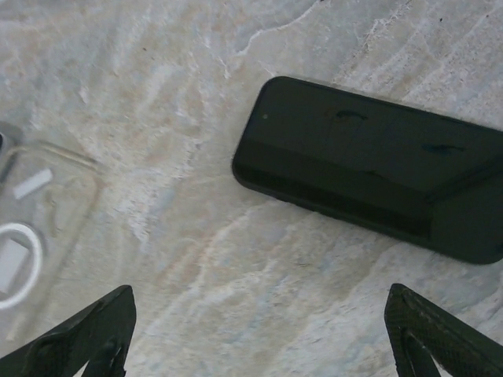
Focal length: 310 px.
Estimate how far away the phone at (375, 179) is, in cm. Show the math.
True size ≈ 7.3 cm
Edges: (363, 226), (395, 104)
Size in pixels = √((395 - 363)² + (226 - 104)²) = 126 px
Distance from the camera = focal length · true size / size in pixels = 310 · 7.3 / 126 = 18.0 cm
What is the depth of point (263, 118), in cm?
18.7
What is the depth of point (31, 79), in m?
0.24
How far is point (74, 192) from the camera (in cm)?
20.8
